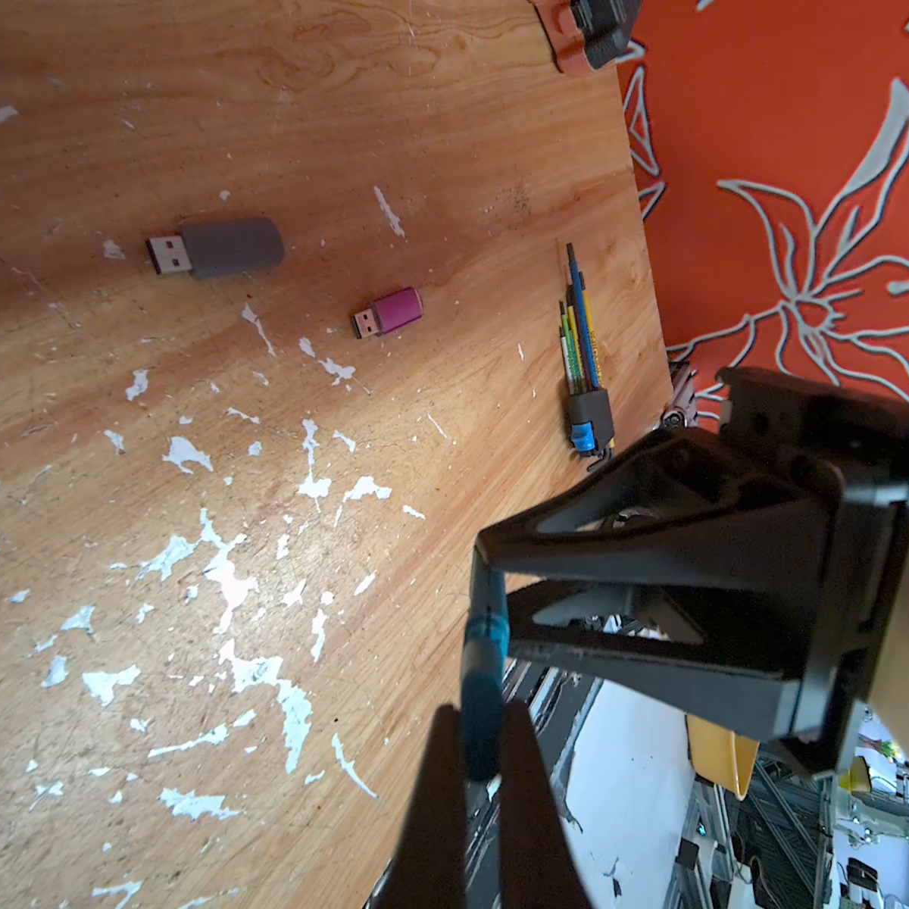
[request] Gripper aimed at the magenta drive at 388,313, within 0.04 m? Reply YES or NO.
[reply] NO.
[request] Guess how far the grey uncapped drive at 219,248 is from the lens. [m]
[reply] About 0.200 m.
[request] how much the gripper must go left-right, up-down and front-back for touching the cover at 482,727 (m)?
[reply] Left 0.001 m; up 0.007 m; back 0.005 m.
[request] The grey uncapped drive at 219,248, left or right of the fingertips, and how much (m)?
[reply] Left 0.104 m.
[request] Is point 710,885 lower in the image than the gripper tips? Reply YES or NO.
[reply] YES.
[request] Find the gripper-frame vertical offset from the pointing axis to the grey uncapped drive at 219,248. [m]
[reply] Up 0.060 m.
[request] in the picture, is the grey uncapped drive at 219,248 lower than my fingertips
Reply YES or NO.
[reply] NO.
